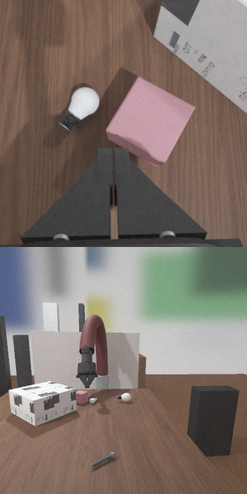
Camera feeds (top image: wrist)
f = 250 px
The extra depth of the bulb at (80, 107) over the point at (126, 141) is 1.0 inches.
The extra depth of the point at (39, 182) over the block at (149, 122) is 1.2 inches.
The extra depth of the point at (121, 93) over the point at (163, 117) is 1.8 inches.
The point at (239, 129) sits 7.6 inches from the camera.
